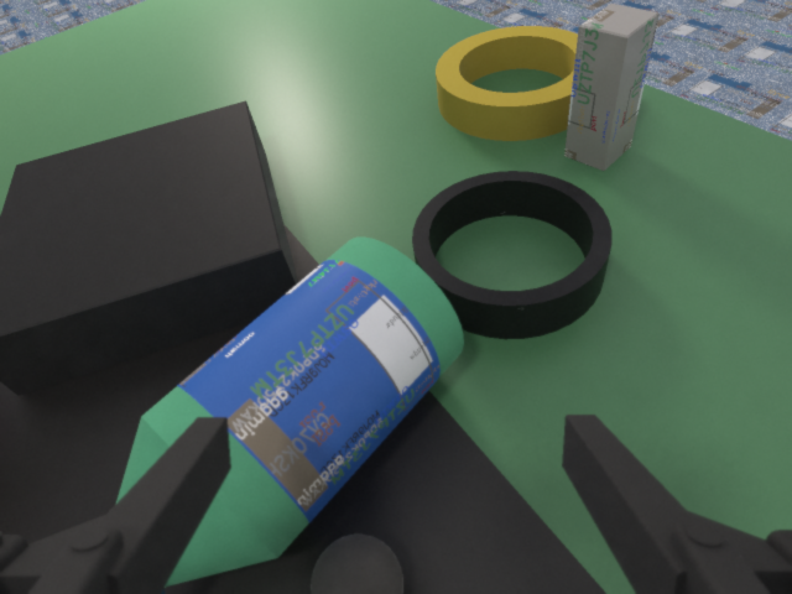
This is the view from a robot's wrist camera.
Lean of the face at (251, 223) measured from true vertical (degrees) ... 90 deg
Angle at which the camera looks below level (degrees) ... 48 deg
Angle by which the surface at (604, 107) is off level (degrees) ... 90 deg
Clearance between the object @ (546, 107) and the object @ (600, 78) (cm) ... 1.4 cm
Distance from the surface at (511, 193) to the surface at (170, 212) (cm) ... 17.6 cm
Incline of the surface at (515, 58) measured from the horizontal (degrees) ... 90 deg
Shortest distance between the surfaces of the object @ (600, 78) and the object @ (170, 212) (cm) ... 17.1 cm
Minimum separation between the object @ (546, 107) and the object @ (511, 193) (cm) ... 6.3 cm
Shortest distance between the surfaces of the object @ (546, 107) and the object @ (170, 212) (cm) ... 12.2 cm
